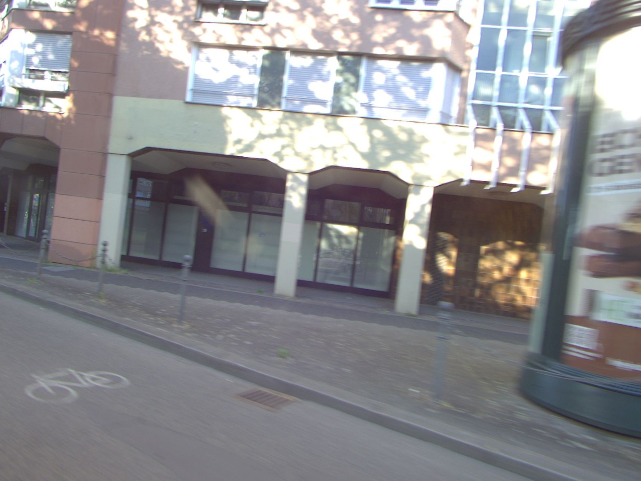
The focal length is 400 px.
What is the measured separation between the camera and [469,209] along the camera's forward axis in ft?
40.7

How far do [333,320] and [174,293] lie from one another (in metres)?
3.70

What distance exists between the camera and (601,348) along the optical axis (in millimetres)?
4217

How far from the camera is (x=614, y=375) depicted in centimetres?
412

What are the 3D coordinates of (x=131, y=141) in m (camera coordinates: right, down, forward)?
(-5.17, -2.60, 10.60)

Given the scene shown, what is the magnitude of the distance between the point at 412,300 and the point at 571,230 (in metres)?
5.66

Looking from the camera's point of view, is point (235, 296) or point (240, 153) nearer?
point (235, 296)

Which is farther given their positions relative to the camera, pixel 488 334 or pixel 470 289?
pixel 470 289

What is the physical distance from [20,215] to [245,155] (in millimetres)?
15073

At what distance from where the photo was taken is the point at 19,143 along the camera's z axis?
11732mm

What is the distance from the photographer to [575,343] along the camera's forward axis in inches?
172

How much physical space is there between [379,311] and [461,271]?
370 centimetres

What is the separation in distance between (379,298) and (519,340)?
4727 mm

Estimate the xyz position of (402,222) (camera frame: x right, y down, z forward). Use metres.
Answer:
(2.52, -0.53, 12.50)

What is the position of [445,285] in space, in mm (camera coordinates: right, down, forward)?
(3822, 1348, 12370)

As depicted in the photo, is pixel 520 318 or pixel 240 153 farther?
pixel 520 318

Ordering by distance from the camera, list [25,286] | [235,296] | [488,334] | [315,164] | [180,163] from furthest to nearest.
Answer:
[180,163]
[315,164]
[235,296]
[488,334]
[25,286]

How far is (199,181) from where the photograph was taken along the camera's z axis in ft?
43.4

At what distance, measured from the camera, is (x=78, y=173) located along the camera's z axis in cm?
1056

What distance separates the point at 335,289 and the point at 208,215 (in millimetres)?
4900

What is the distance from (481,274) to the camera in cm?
1232

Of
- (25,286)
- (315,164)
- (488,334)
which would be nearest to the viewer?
(25,286)

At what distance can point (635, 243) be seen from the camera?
13.6ft
